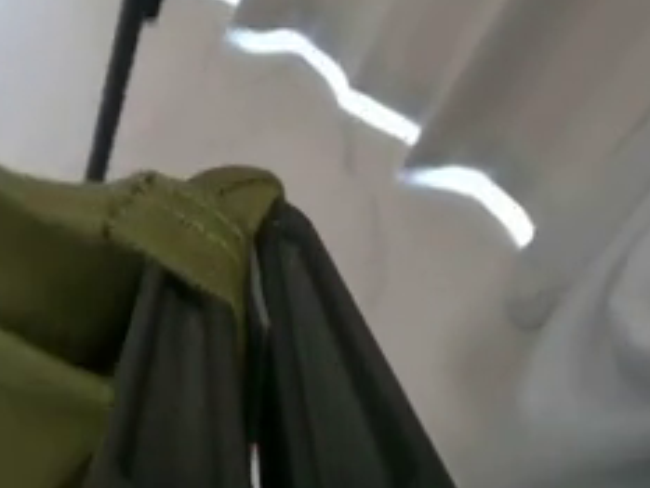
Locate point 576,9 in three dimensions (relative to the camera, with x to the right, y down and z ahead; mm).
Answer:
(346, -333, 1356)

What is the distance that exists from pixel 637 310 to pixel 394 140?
3.369 feet

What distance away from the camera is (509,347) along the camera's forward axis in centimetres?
139.9

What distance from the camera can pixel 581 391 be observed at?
62.2 cm

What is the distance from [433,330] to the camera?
4.473ft

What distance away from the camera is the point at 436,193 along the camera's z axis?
155.3cm

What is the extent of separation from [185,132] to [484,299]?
532 millimetres

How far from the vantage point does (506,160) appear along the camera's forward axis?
5.064 feet

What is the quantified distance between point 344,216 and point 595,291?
0.783m

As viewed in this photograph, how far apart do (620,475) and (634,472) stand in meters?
0.015

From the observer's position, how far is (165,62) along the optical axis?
1536mm

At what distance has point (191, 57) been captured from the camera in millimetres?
1564

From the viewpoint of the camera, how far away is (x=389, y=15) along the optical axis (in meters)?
1.530

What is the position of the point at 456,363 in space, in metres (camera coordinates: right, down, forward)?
(0.179, 0.170, 1.340)

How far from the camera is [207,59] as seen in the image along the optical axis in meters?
1.579

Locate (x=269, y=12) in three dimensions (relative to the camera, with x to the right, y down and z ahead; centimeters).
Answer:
(-10.5, -42.0, 163.2)

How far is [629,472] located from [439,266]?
913 mm
